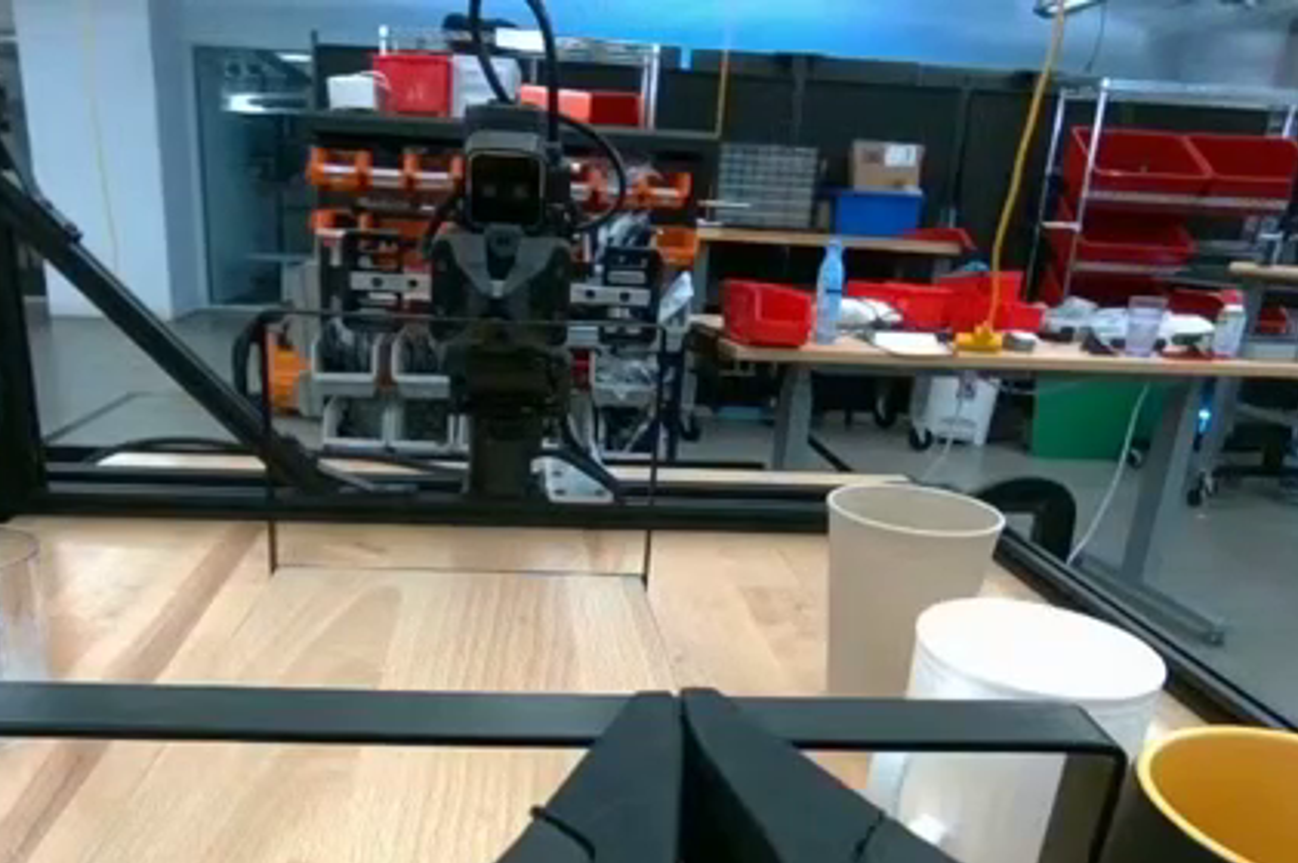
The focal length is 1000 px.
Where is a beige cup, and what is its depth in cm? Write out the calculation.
Pixel: (883, 596)
Endpoints: (830, 590), (978, 590)
Apparent size = 978 − 830 = 148 px
True size ≈ 6.7 cm
Depth = focal length × true size / apparent size = 1000 × 6.7 / 148 = 45.3 cm
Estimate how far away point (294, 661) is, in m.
0.425
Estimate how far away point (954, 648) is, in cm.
35.8
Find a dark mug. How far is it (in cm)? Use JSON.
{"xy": [1287, 833], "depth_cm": 26.6}
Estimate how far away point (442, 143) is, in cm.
222.4
